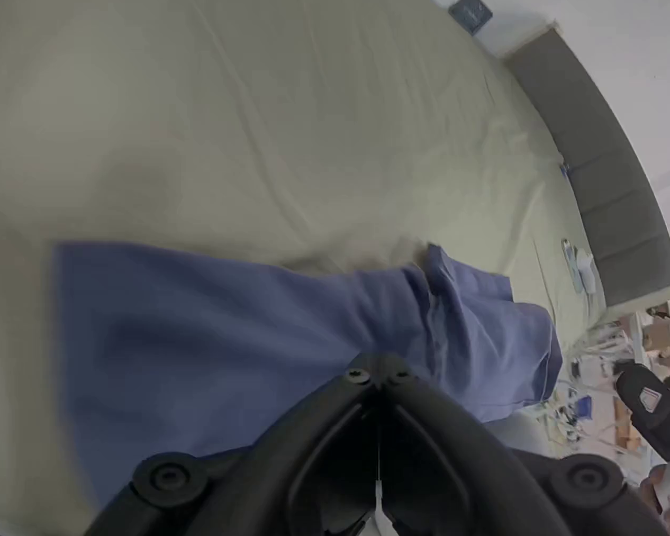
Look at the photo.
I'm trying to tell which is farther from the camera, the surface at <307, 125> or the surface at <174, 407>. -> The surface at <307, 125>, I'd say.
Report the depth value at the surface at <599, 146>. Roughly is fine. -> 682 millimetres or so.
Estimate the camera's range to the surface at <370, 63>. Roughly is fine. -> 332 millimetres, roughly.
